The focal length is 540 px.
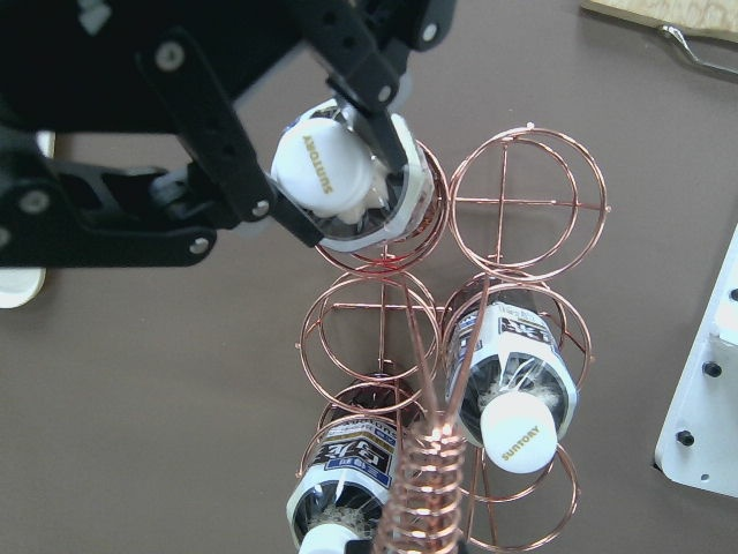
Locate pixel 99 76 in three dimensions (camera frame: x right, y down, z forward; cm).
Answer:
(-4.5, -3.4, 8.9)

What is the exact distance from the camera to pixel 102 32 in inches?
3.31

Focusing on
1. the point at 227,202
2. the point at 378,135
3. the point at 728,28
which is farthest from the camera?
the point at 728,28

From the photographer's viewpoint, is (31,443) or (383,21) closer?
(383,21)

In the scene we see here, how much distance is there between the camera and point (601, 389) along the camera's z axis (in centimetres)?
43.5

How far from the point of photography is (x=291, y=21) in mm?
106

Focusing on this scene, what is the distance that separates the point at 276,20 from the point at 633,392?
1.401ft

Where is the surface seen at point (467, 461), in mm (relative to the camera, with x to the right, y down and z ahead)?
(82, 151, 450)

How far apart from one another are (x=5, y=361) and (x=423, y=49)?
0.473 metres

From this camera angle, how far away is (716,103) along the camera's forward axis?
0.395 meters

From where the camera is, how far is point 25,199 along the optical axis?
0.309 ft

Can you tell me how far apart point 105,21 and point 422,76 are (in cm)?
34.9

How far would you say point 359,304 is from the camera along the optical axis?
1.424ft

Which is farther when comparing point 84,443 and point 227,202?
point 84,443

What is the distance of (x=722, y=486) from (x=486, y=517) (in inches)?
7.51

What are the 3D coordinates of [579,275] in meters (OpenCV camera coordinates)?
(0.165, -0.004, 0.421)

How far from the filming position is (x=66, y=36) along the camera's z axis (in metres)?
0.082

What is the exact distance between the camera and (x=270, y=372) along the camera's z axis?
17.64 inches

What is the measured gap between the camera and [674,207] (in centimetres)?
40.9

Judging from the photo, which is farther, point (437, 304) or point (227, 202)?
point (437, 304)

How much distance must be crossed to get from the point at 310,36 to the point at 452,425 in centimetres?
13.1

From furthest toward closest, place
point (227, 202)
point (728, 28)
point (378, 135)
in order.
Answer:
point (728, 28), point (378, 135), point (227, 202)

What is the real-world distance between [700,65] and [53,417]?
59.1cm
